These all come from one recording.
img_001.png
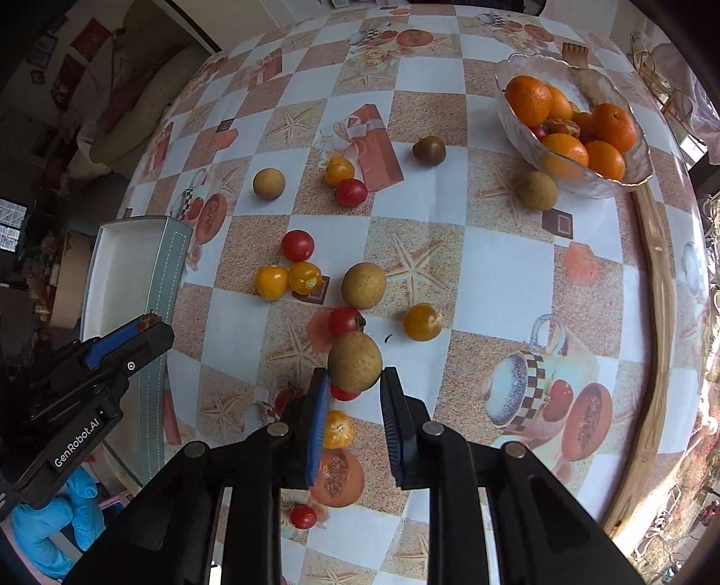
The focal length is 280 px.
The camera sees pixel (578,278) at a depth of 0.134 m.
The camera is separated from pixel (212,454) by 0.063 m.
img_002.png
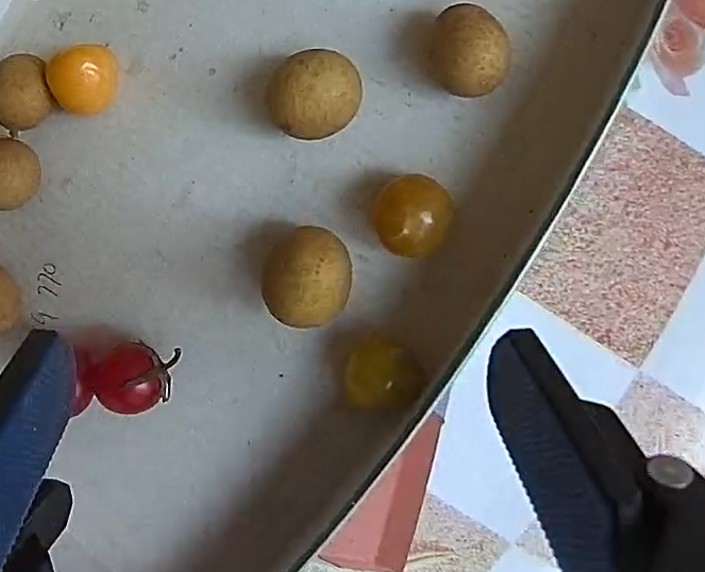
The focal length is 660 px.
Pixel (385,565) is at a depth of 0.203 m.
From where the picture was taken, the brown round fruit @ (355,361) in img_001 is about 0.113 m away.
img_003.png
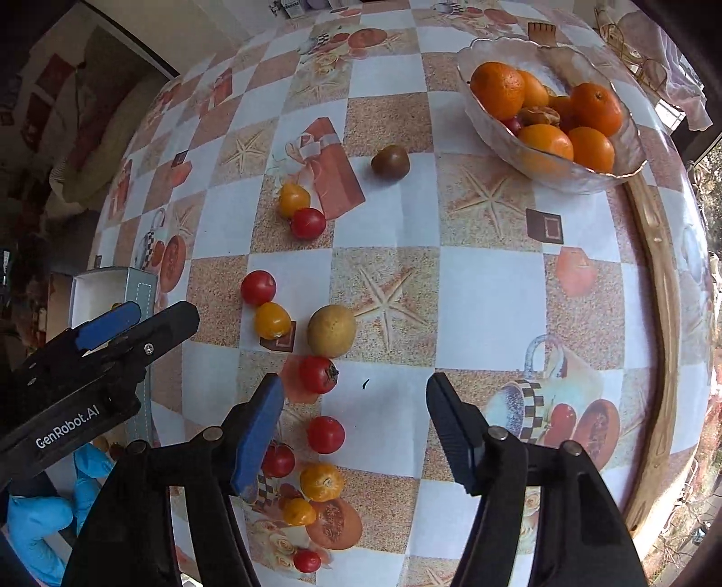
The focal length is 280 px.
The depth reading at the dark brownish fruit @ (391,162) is 0.144 m.
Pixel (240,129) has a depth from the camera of 0.210 m.
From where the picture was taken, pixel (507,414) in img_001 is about 0.139 m away.
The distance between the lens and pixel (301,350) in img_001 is 0.185 m.
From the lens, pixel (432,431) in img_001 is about 0.070 m away.
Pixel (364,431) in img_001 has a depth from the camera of 0.165 m.
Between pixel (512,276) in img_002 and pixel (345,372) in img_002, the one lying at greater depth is pixel (345,372) in img_002.
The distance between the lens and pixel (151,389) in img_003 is 0.207 m.
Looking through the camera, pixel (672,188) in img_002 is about 0.185 m away.
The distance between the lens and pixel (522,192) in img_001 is 0.142 m.
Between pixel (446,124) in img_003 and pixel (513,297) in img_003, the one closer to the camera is pixel (513,297) in img_003.
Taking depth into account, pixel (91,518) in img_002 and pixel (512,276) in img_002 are 0.167 m apart.
